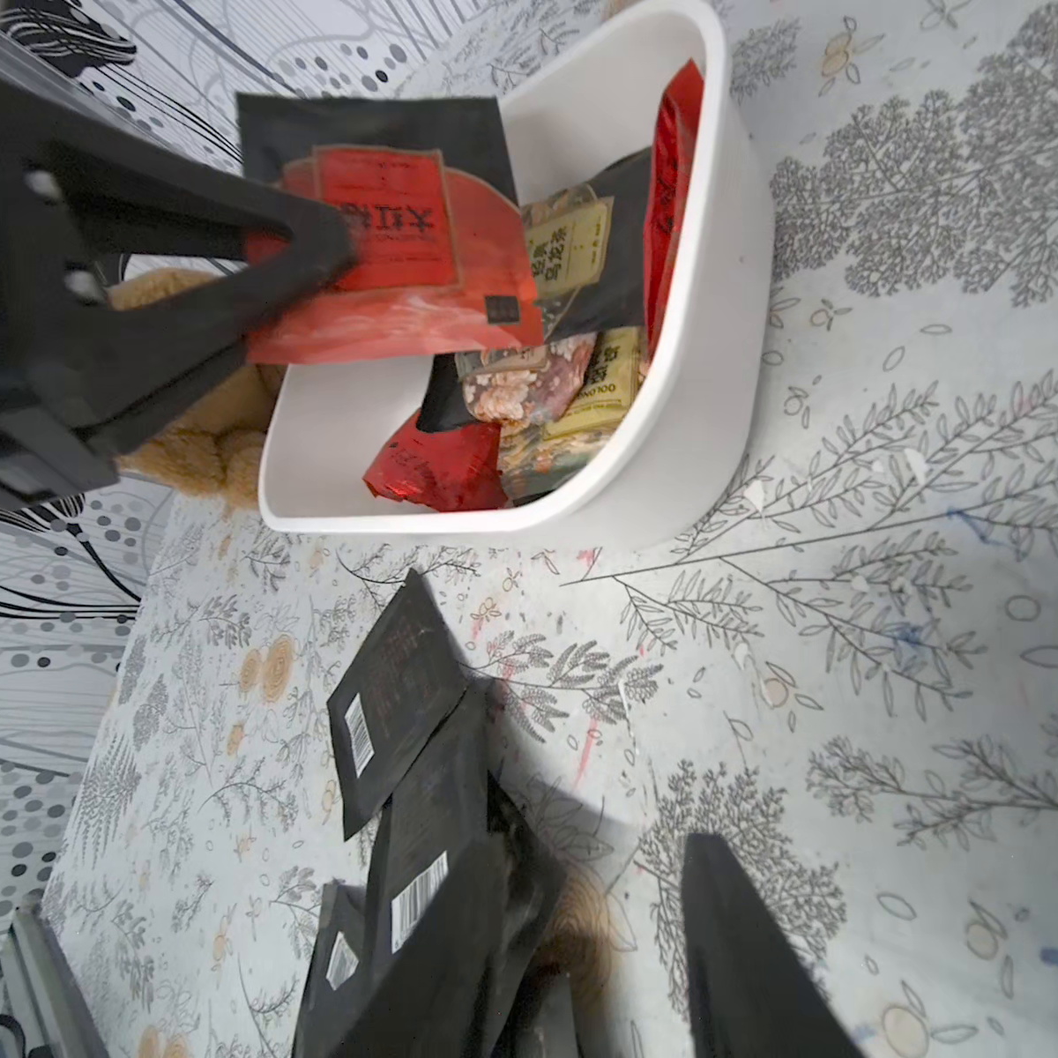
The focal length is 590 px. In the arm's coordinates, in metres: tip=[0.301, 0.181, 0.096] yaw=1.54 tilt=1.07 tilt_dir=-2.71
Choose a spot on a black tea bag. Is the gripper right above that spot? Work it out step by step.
Black tea bag: pixel (398, 692)
Going straight down, the gripper lands at: (794, 854)
Offset right in the image ≈ -0.173 m
Offset up in the image ≈ 0.056 m
Image right, in the arm's axes = (cos(yaw), sin(yaw)) = (cos(1.54), sin(1.54)) = (0.031, 1.000)
Image up, in the arm's axes = (-sin(yaw), cos(yaw)) = (-1.000, 0.031)
Move = offset right × image right + offset up × image up = -0.173 × (0.031, 1.000) + 0.056 × (-1.000, 0.031) = (-0.061, -0.171) m
Target = tip + move = (0.301, 0.181) + (-0.061, -0.171) = (0.240, 0.010) m
Distance to move = √((-0.061)² + (-0.171)²) = 0.182 m
Lined up (within 0.02 m)? 0.182 ≥ 0.02, so no
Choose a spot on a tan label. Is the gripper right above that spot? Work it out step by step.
Tan label: pixel (568, 240)
Going straight down, the gripper lands at: (794, 854)
Offset right in the image ≈ -0.043 m
Offset up in the image ≈ 0.195 m
Image right, in the arm's axes = (cos(yaw), sin(yaw)) = (cos(1.54), sin(1.54)) = (0.031, 1.000)
Image up, in the arm's axes = (-sin(yaw), cos(yaw)) = (-1.000, 0.031)
Move = offset right × image right + offset up × image up = -0.043 × (0.031, 1.000) + 0.195 × (-1.000, 0.031) = (-0.196, -0.037) m
Target = tip + move = (0.301, 0.181) + (-0.196, -0.037) = (0.105, 0.144) m
Distance to move = √((-0.196)² + (-0.037)²) = 0.199 m
Lined up (within 0.02 m)? 0.199 ≥ 0.02, so no
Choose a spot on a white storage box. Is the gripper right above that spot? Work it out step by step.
White storage box: pixel (579, 115)
Going straight down, the gripper lands at: (794, 854)
Offset right in the image ≈ -0.027 m
Offset up in the image ≈ 0.233 m
Image right, in the arm's axes = (cos(yaw), sin(yaw)) = (cos(1.54), sin(1.54)) = (0.031, 1.000)
Image up, in the arm's axes = (-sin(yaw), cos(yaw)) = (-1.000, 0.031)
Move = offset right × image right + offset up × image up = -0.027 × (0.031, 1.000) + 0.233 × (-1.000, 0.031) = (-0.234, -0.020) m
Target = tip + move = (0.301, 0.181) + (-0.234, -0.020) = (0.067, 0.161) m
Distance to move = √((-0.234)² + (-0.020)²) = 0.235 m
Lined up (within 0.02 m)? 0.235 ≥ 0.02, so no
